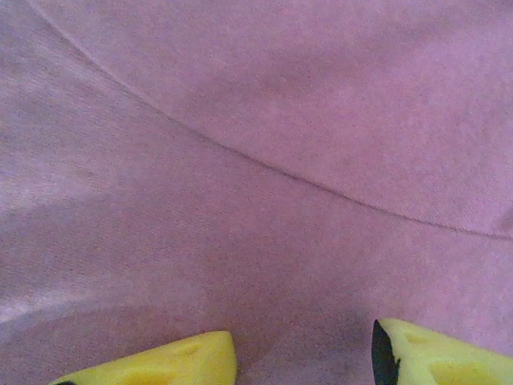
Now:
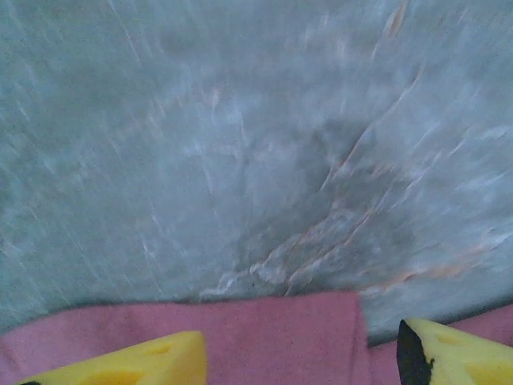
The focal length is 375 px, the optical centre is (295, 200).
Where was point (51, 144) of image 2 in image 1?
out of view
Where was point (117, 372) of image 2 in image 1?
on the gripper
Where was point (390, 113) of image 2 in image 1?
out of view
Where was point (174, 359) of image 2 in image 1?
on the gripper
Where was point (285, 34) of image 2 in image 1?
out of view
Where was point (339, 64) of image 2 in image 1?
out of view
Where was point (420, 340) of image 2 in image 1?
on the gripper
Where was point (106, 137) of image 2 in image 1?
out of view
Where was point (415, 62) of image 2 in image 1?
out of view
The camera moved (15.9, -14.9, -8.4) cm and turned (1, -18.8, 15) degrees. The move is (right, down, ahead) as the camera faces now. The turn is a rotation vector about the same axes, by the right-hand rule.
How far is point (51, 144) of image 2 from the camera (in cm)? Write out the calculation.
Match in image 1: out of view, so can't triangulate
Estimated depth ≈ 14.6 cm
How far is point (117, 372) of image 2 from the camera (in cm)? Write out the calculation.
Match in image 1: it moves with the camera, so can't triangulate
Estimated depth ≈ 7.1 cm
